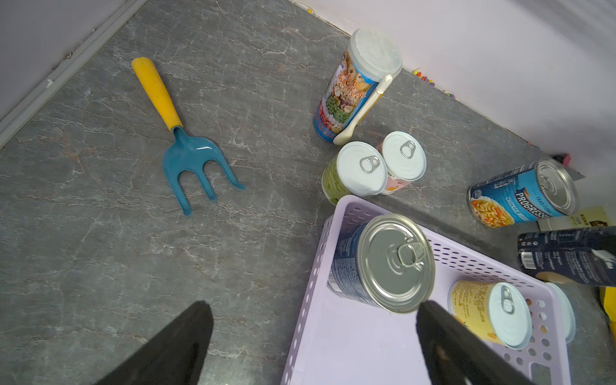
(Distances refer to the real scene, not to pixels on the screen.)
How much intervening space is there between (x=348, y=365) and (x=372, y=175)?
227 millimetres

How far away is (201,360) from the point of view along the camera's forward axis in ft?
0.270

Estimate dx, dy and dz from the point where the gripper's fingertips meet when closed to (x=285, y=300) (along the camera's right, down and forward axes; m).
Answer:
(-0.032, 0.080, 0.175)

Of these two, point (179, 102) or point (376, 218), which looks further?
point (179, 102)

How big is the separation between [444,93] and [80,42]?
26.59 inches

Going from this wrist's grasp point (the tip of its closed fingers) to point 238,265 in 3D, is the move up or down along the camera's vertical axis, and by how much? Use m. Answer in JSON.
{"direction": "down", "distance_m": 0.037}

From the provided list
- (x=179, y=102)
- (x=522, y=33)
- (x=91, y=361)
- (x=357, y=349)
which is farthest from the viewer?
(x=522, y=33)

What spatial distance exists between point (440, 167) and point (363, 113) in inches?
9.05

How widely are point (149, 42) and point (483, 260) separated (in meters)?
0.547

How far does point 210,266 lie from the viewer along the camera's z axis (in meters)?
0.258

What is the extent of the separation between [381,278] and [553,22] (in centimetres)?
52.5

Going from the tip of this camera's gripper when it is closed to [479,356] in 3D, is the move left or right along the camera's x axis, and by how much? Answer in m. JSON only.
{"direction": "right", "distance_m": 0.047}

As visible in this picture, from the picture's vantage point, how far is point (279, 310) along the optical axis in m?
0.266

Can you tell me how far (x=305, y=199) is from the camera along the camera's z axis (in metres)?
0.318

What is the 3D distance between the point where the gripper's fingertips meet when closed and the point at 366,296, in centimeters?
11.9

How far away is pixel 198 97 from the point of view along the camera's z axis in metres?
0.317

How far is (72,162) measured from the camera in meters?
0.249

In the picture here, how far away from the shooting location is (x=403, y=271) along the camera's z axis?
0.664 feet

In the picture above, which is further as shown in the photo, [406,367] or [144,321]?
[406,367]

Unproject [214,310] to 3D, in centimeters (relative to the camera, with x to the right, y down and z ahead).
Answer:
(-11.0, 13.0, 24.7)

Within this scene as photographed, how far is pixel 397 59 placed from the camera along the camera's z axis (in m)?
0.245

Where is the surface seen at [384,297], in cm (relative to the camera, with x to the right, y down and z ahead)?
(6.5, 8.9, 19.1)

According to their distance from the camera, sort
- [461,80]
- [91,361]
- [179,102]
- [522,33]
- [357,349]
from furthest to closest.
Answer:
[461,80] → [522,33] → [179,102] → [357,349] → [91,361]

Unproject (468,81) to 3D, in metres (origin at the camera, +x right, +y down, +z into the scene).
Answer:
(0.353, -0.227, 0.484)

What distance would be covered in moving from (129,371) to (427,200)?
16.38 inches

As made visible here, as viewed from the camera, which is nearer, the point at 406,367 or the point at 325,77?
the point at 406,367

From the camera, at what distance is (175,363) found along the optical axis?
0.236ft
